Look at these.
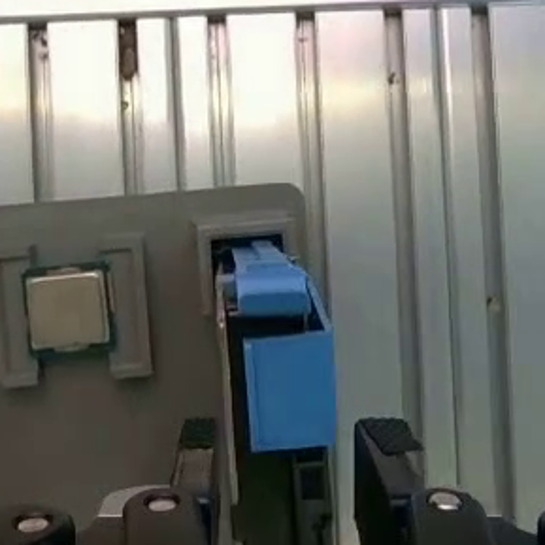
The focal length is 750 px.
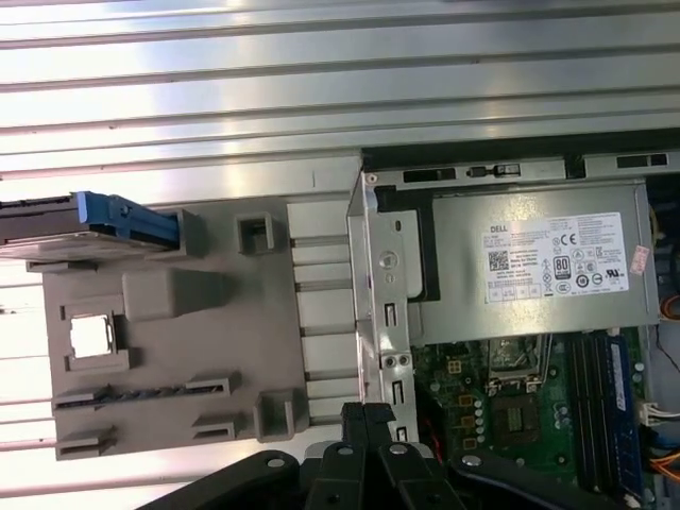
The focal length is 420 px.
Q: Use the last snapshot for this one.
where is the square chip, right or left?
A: right
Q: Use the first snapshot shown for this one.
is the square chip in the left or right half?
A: left
